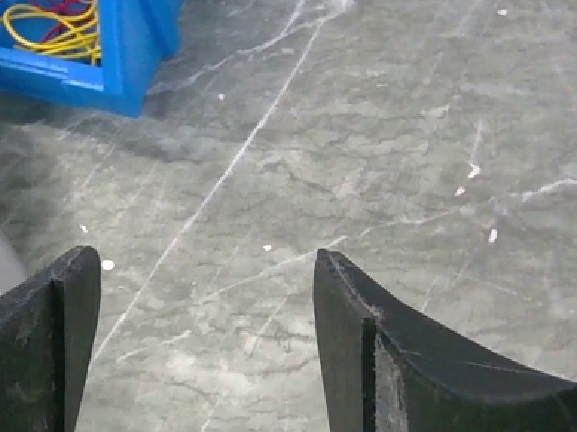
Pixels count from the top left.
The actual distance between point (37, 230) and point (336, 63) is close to 22.2 cm.
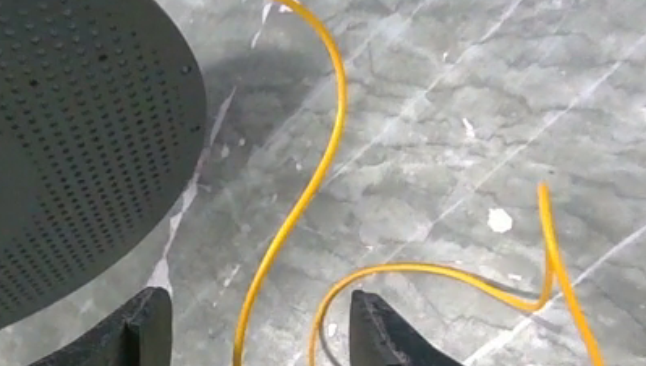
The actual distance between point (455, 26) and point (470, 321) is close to 9.1 cm.
